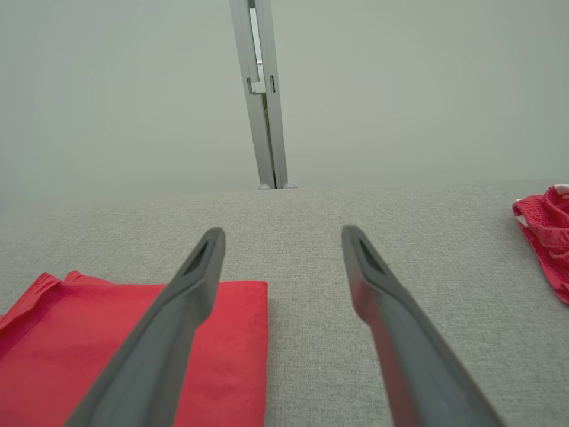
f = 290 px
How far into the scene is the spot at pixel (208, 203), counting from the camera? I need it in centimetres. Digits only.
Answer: 42.9
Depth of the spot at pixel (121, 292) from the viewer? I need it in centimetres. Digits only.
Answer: 23.8
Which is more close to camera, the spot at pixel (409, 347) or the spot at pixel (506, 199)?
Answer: spot at pixel (409, 347)
